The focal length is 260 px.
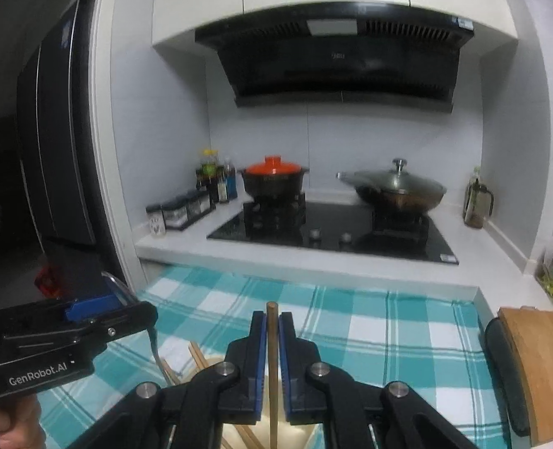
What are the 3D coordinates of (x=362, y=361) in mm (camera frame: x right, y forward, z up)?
(153, 380, -235)

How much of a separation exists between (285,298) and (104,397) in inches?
17.37

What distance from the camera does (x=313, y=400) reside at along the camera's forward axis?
6.4 cm

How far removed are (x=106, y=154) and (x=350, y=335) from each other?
800mm

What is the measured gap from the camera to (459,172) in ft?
2.820

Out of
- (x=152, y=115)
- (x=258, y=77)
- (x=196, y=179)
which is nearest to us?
(x=152, y=115)

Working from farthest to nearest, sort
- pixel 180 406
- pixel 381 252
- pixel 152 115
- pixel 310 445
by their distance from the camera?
pixel 152 115
pixel 381 252
pixel 310 445
pixel 180 406

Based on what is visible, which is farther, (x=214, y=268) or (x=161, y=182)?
(x=161, y=182)

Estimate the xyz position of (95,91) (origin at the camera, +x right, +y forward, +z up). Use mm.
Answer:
(-518, 528, 408)

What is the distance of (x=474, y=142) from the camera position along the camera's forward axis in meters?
0.787

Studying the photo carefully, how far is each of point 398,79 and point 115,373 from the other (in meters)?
1.146

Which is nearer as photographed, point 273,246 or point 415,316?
point 415,316

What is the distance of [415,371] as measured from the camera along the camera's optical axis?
0.338 meters

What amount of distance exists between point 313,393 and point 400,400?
28 millimetres

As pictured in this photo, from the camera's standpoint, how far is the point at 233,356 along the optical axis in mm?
85

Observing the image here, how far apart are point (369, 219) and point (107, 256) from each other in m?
0.926

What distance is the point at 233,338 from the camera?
1.483 feet

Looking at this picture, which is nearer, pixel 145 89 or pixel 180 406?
pixel 180 406

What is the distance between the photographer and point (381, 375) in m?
0.344

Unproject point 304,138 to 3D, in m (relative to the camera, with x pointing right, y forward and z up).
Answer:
(0.118, 1.047, 0.371)

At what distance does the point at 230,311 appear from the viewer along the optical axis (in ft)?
1.732

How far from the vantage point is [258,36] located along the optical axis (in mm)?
691

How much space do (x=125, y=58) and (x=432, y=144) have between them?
1177mm
